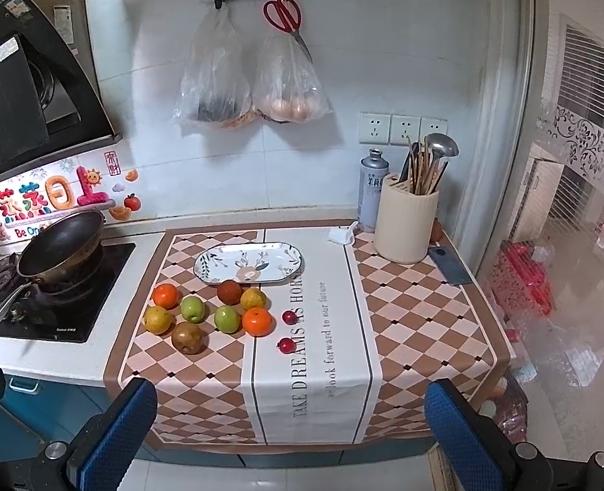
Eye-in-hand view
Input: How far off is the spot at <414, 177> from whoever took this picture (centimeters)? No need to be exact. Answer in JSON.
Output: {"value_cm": 76}
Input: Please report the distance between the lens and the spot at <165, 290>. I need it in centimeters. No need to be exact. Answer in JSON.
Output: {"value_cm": 71}
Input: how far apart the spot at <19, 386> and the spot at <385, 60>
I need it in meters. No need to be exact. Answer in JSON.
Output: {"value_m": 1.35}
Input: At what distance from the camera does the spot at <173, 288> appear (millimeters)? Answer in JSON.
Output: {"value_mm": 726}
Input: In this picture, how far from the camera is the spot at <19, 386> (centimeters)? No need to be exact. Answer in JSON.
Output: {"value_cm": 59}
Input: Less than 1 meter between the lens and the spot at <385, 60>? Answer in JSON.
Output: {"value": true}
